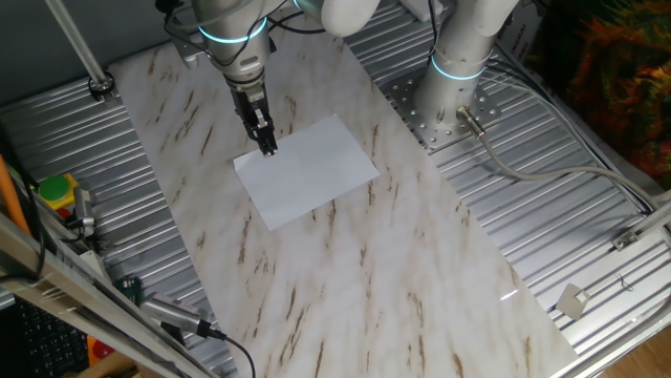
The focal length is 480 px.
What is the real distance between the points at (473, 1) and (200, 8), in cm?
51.6
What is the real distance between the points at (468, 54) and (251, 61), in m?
0.51
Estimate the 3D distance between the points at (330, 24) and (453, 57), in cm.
48.3
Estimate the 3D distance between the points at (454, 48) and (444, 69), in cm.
6.9
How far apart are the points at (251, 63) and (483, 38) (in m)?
0.51
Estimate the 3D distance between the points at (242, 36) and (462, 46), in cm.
51.8
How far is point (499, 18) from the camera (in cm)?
94.5
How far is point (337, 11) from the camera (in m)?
0.62
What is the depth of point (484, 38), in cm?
98.5
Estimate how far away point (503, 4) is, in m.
0.91
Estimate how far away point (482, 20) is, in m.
0.93
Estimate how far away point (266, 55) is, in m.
0.75
